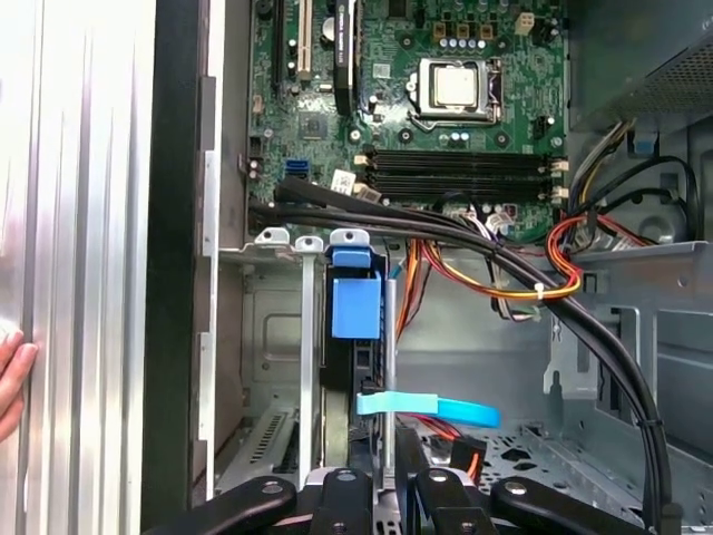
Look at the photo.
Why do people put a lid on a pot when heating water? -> A lid keeps the heat in, so the water boils sooner.
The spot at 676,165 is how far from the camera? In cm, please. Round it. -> Close to 35 cm.
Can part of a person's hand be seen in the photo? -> Yes, some fingers are visible at the left edge.
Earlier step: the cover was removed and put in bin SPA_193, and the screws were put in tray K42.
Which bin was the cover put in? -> The cover was put in bin SPA_193.
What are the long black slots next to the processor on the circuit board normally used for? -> Holding memory modules
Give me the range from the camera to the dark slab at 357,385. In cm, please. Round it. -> Its depth is about 20 cm.
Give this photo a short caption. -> Robot gripper reaching into an open computer case
